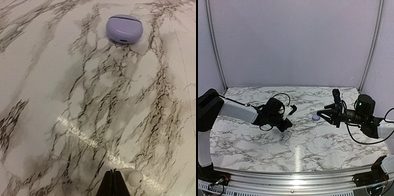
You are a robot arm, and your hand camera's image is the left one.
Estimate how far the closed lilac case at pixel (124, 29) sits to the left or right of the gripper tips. right 0.6in
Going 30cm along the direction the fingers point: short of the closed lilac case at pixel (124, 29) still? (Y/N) N
